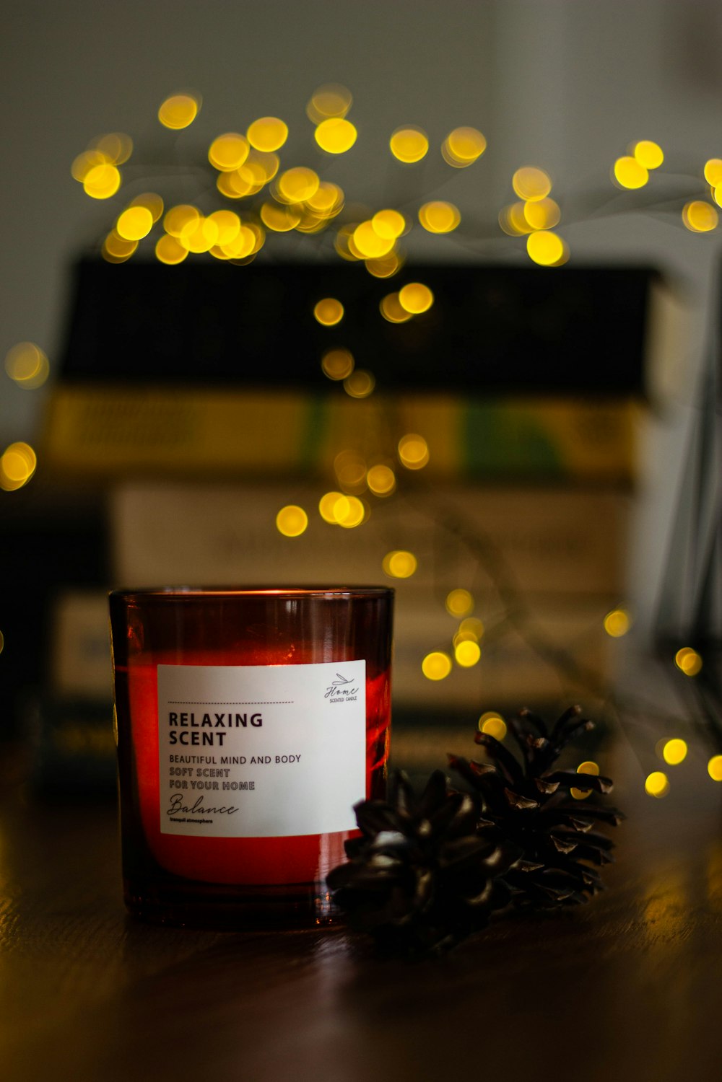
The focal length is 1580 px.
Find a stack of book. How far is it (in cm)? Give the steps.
Location: (438, 374)
Edges: (58, 383), (629, 500)
Apparent span = √((629 - 58)² + (500 - 383)²) = 583 px
True span ≈ 25.6 cm
Distance from the camera = focal length × true span / apparent span = 1580 × 25.6 / 583 = 69.4 cm
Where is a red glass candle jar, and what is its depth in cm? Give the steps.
Location: (247, 744)
Edges: (205, 922), (279, 591)
Apparent span = √((279 - 205)² + (922 - 591)²) = 339 px
True span ≈ 9.2 cm
Distance from the camera = focal length × true span / apparent span = 1580 × 9.2 / 339 = 42.9 cm
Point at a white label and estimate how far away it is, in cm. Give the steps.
Location: (260, 748)
Edges: (160, 759), (364, 737)
Apparent span = √((364 - 160)² + (759 - 737)²) = 205 px
True span ≈ 5.5 cm
Distance from the camera = focal length × true span / apparent span = 1580 × 5.5 / 205 = 42.4 cm
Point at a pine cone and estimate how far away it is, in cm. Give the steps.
Location: (542, 811)
Edges: (514, 720), (568, 904)
Apparent span = √((568 - 514)² + (904 - 720)²) = 192 px
True span ≈ 5.4 cm
Distance from the camera = focal length × true span / apparent span = 1580 × 5.4 / 192 = 44.4 cm
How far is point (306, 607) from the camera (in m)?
0.43
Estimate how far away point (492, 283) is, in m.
0.70
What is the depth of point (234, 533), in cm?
69.7
